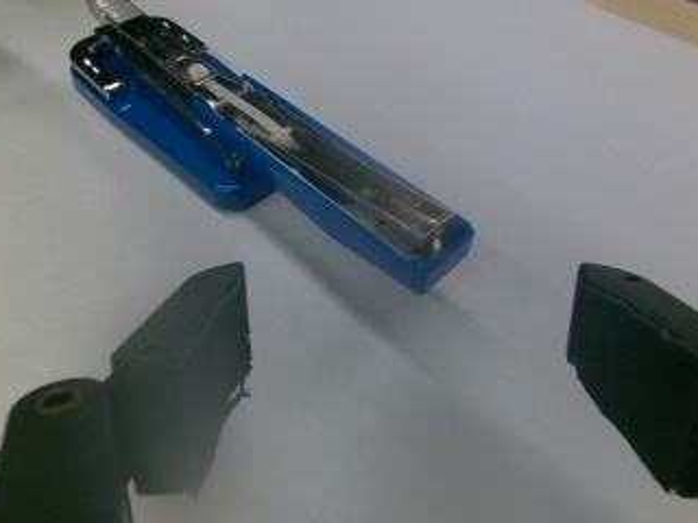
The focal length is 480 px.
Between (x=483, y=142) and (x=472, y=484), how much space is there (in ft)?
0.468

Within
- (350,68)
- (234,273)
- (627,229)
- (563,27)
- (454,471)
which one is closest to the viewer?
(234,273)

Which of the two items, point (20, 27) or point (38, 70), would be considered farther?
point (20, 27)

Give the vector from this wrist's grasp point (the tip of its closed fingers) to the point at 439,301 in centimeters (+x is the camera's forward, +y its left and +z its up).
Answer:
(5.0, -1.8, -0.7)

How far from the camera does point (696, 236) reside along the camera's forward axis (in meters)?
0.177

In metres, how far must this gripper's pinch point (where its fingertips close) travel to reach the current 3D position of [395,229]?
0.026

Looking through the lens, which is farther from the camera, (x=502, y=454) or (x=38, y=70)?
(x=38, y=70)

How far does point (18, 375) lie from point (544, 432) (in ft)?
0.522

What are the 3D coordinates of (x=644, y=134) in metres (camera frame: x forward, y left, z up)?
(0.212, -0.136, 0.059)

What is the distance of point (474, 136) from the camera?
21.2cm

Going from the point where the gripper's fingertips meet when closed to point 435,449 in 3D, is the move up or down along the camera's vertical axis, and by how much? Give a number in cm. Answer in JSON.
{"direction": "down", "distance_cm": 4.7}

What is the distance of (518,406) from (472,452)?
0.066 ft

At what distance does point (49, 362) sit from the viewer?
0.150 m

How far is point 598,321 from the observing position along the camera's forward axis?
0.278ft

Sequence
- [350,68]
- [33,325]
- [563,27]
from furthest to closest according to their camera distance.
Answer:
[563,27], [350,68], [33,325]

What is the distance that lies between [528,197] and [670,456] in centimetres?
13.4

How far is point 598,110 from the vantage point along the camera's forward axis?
222 millimetres

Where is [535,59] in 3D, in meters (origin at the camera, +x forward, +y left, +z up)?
(0.247, -0.099, 0.107)

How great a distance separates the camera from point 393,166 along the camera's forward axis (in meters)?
0.200

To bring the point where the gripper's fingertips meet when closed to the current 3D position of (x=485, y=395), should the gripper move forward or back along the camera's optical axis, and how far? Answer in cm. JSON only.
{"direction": "forward", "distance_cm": 3.0}

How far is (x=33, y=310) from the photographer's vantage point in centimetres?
16.1

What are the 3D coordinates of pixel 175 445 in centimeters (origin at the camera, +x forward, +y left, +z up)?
(6.4, 2.3, -2.5)

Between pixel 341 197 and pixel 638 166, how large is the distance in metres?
0.141

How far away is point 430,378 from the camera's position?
0.478ft

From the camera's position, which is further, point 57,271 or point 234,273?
point 57,271

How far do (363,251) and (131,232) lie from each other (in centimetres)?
9.4

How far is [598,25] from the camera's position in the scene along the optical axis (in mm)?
267
